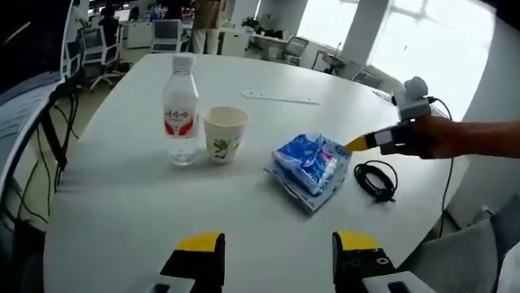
Q: Is the x-value of the paper cup larger than that of the blue packet at <312, 163> in the image?
1. yes
2. no
A: 2. no
Q: If this photo were mirrored horizontally, would the blue packet at <312, 163> appear to the left or right of the paper cup?
1. left
2. right
A: 1. left
